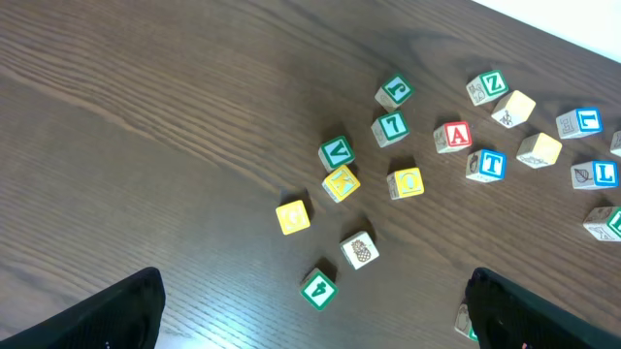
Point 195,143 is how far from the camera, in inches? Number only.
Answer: 14.7
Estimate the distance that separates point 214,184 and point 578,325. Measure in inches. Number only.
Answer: 13.7
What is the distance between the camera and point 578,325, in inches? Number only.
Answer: 2.4
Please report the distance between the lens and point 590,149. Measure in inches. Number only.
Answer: 16.1
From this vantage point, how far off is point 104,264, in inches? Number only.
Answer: 13.6
